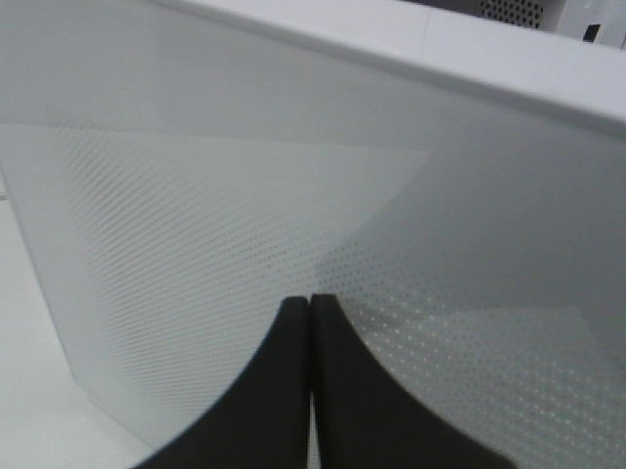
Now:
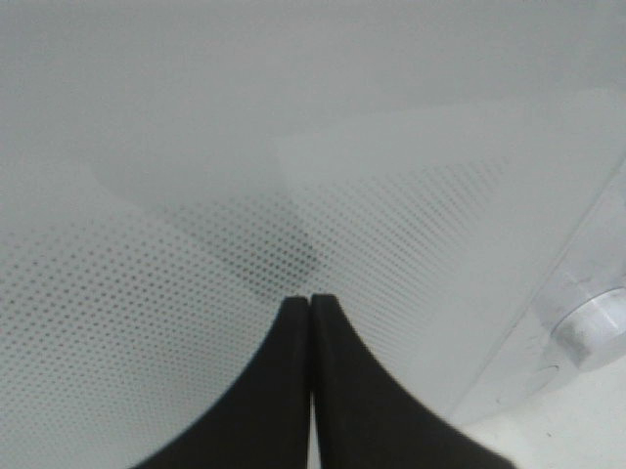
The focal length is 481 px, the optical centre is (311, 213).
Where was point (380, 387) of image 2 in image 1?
on the gripper
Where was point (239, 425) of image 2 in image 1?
on the gripper
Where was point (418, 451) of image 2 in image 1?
on the gripper
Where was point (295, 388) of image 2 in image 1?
on the gripper
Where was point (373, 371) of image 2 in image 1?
on the gripper
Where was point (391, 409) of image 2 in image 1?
on the gripper
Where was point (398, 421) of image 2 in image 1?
on the gripper
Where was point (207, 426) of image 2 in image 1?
on the gripper
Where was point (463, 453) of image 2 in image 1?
on the gripper
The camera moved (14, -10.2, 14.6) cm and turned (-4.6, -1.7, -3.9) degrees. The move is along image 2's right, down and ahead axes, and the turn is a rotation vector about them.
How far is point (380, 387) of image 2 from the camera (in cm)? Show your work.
Same point in image 1: it moves with the camera, so can't triangulate
Estimated depth ~ 7.8 cm
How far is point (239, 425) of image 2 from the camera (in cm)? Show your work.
Same point in image 1: it moves with the camera, so can't triangulate
Estimated depth ~ 6.8 cm
